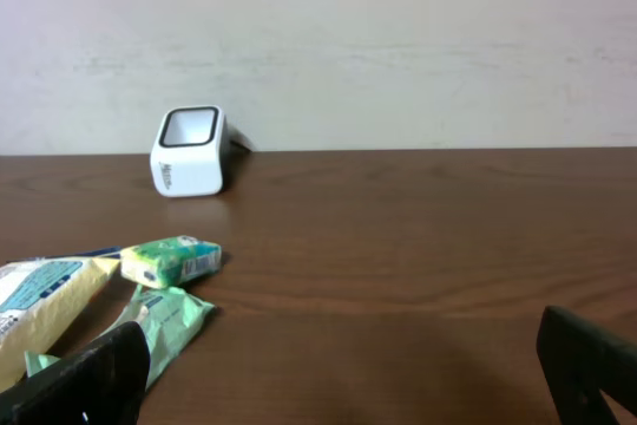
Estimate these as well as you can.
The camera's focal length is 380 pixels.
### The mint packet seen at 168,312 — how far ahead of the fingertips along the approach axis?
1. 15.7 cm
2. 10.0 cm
1.

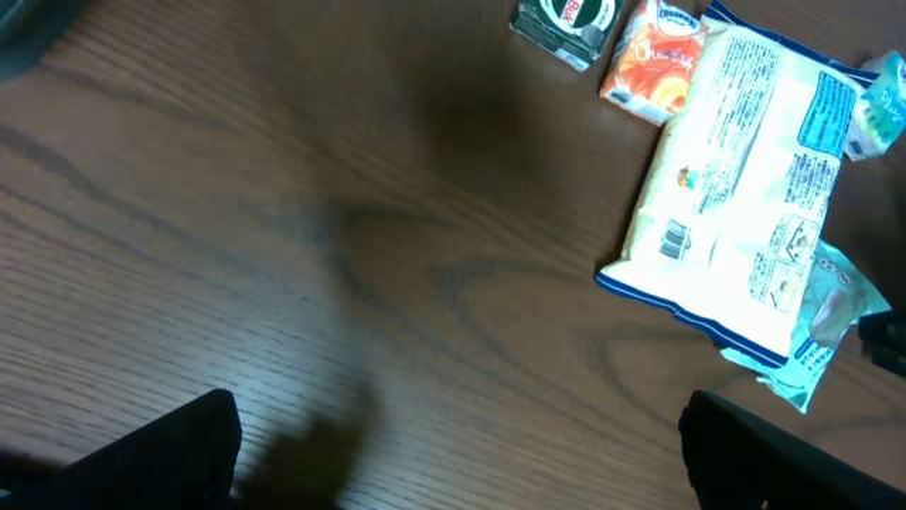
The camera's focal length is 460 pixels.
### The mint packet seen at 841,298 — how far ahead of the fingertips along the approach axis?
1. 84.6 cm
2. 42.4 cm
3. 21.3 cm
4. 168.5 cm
3.

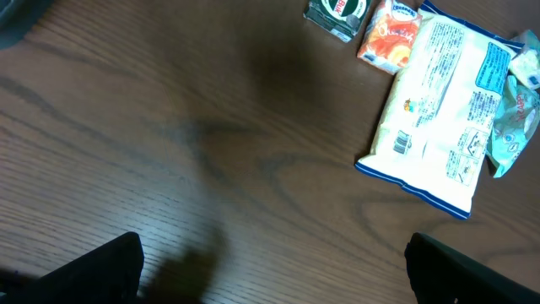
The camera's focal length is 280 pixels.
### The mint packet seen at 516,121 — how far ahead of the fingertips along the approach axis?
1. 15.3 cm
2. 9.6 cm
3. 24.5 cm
3.

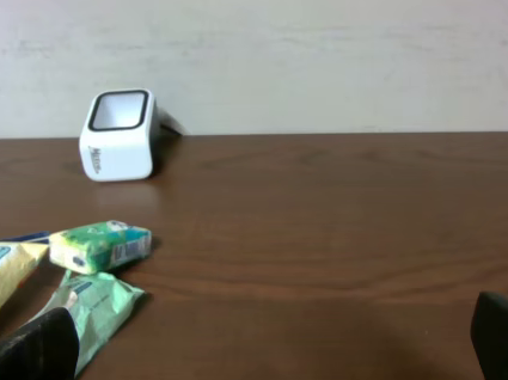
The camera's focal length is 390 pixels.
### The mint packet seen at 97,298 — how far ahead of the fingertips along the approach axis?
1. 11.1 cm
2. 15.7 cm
2.

